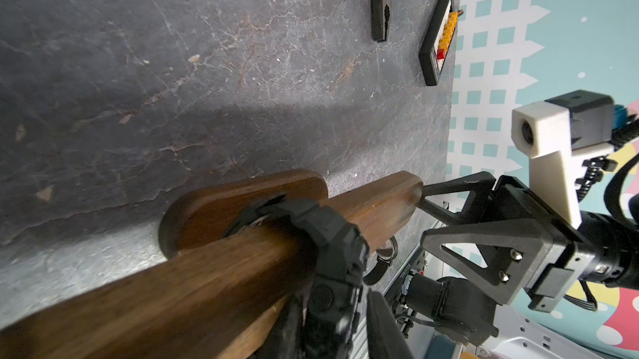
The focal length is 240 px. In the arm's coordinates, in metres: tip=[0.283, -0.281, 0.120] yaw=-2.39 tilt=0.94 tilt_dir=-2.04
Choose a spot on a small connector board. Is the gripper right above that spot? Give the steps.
Small connector board: pixel (433, 50)
Spot straight below the gripper: (210, 236)
Gap right in the image ≈ 0.360 m
Gap up in the image ≈ 0.178 m
Image right, in the arm's axes = (cos(yaw), sin(yaw)) = (cos(-2.39), sin(-2.39)) = (-0.731, -0.683)
Image up, in the arm's axes = (-sin(yaw), cos(yaw)) = (0.683, -0.731)
Move = gap right · image right + gap up · image up = 0.360 · (-0.731, -0.683) + 0.178 · (0.683, -0.731) = (-0.142, -0.376) m
Target = tip + move = (0.283, -0.281) + (-0.142, -0.376) = (0.141, -0.657) m
Length of the move = √((-0.142)² + (-0.376)²) = 0.402 m
Lined up (within 0.02 m)? 0.402 ≥ 0.02, so no
